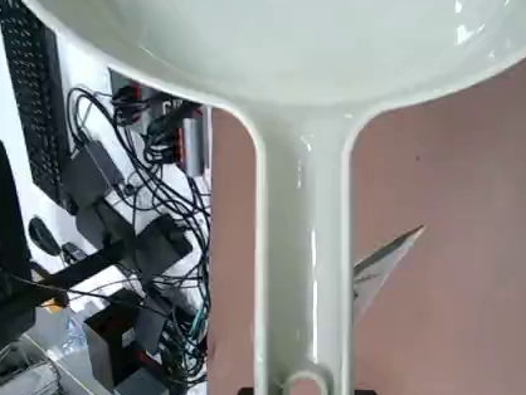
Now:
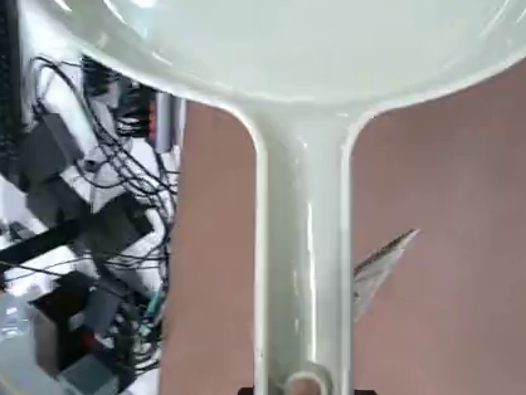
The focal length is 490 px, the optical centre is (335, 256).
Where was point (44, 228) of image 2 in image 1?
[94, 249]
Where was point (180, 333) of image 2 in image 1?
[223, 350]
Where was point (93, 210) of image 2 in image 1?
[136, 232]
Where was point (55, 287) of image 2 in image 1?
[107, 305]
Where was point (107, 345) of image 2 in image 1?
[157, 360]
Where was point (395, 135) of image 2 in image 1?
[423, 153]
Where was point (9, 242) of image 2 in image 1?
[65, 262]
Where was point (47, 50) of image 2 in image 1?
[83, 81]
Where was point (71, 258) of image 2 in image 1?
[119, 278]
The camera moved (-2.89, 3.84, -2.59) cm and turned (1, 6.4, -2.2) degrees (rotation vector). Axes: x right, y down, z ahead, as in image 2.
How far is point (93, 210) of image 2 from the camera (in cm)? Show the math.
Same point in image 1: (136, 232)
Lens distortion: small
Corrected for the turn = (136, 232) rotated by (-1, -6.4, 2.2) degrees = (70, 230)
Disparity in x = 70 − 93 = -23 px
Pixels from centre = 70 − 335 = -265 px
Depth = (focal length × move right − pixels from centre × move ahead) ÷ disparity = (490 × (-2.89) − (-265) × (-2.59)) ÷ (-23) = (-1416.1 − 686.35) ÷ (-23) = -2102.45 ÷ (-23) = 91.4 cm
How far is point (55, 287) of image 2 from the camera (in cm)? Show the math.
Same point in image 1: (107, 305)
Lens distortion: small
Corrected for the turn = (107, 305) rotated by (-1, -6.4, 2.2) degrees = (34, 307)
Disparity in x = 34 − 55 = -21 px
Pixels from centre = 34 − 335 = -301 px
Depth = (focal length × move right − pixels from centre × move ahead) ÷ disparity = (490 × (-2.89) − (-301) × (-2.59)) ÷ (-21) = (-1416.1 − 779.59) ÷ (-21) = -2195.69 ÷ (-21) = 104.6 cm
